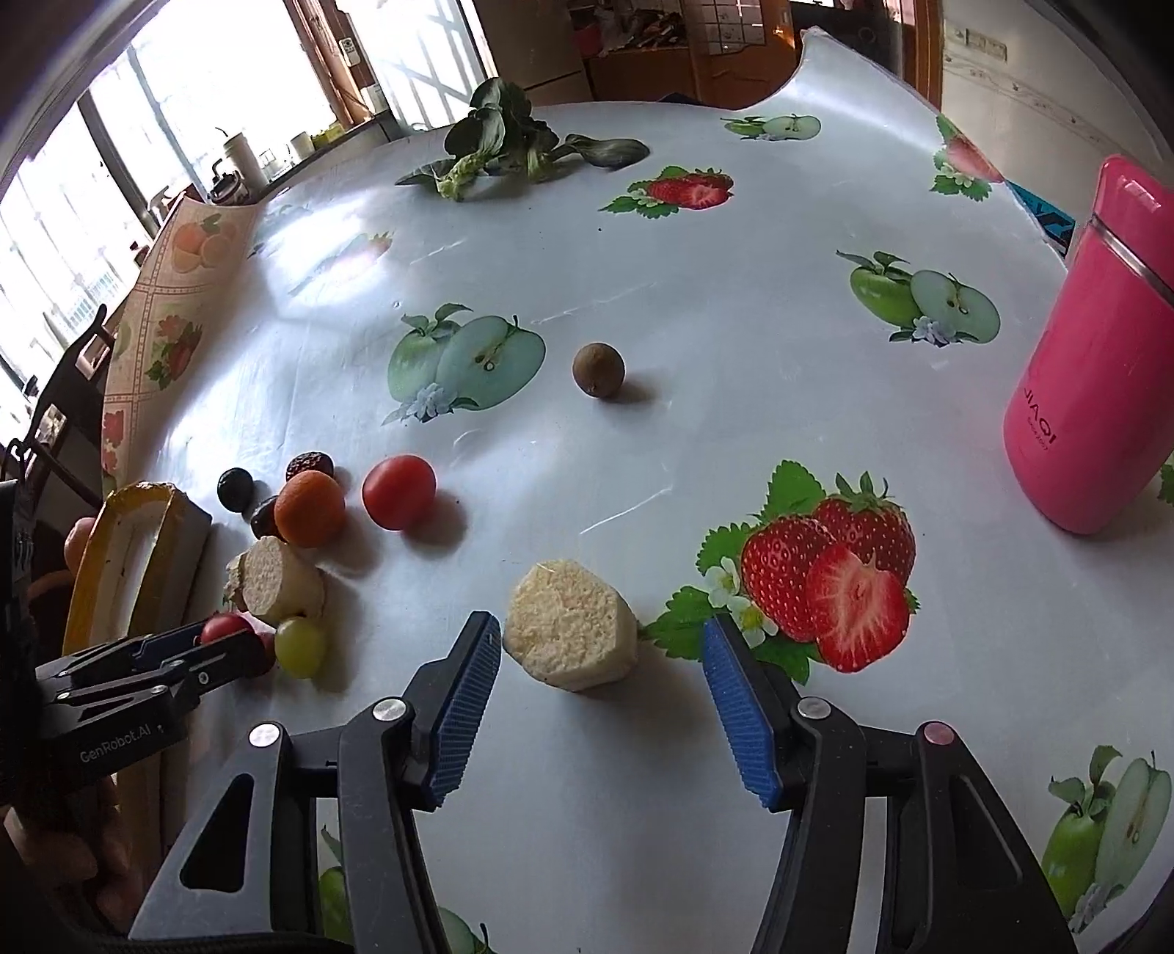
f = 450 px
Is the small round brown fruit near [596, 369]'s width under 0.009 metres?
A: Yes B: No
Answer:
B
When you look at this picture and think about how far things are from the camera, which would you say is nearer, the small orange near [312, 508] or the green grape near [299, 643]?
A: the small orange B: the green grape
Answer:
B
